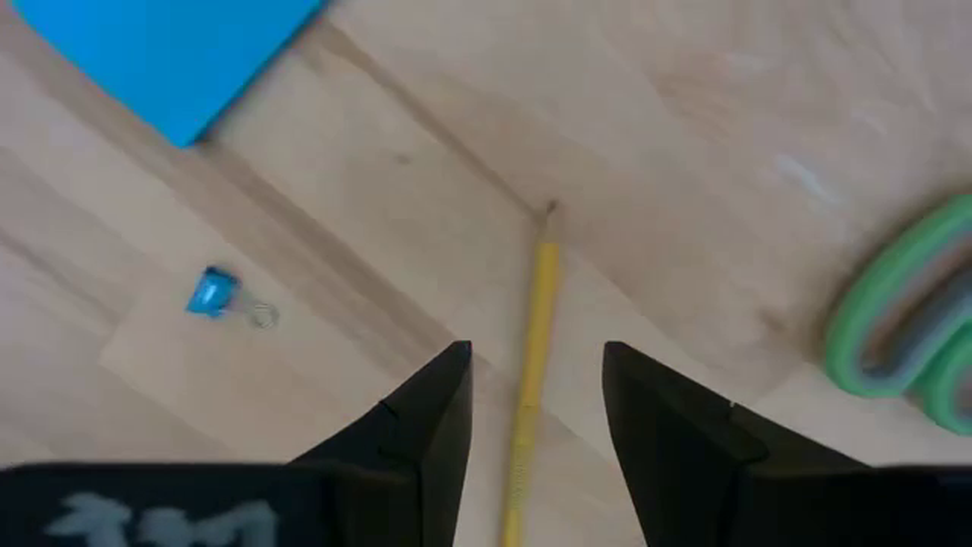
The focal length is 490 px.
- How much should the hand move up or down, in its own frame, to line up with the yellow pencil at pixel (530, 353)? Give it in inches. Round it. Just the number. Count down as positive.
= 1
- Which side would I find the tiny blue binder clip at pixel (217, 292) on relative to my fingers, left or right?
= left
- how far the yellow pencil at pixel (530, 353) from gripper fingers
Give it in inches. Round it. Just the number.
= 2
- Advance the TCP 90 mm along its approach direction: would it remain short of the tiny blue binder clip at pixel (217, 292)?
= no
